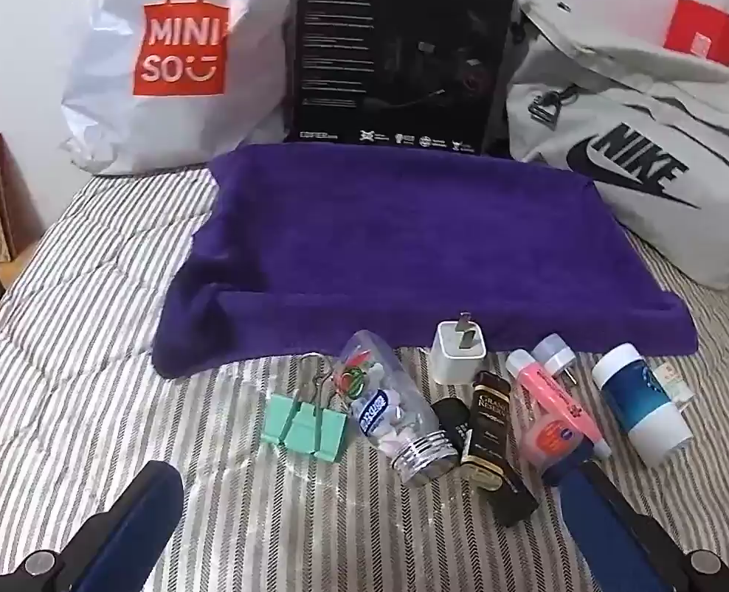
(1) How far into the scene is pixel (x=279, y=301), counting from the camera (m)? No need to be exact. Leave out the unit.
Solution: 0.25
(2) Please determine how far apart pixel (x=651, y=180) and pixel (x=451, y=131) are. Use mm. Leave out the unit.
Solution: 216
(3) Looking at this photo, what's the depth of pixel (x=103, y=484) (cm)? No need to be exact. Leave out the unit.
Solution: 20
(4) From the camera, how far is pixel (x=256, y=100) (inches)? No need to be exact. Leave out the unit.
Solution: 16
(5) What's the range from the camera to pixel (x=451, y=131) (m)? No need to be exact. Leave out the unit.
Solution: 0.46
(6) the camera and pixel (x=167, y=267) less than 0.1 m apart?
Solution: nope
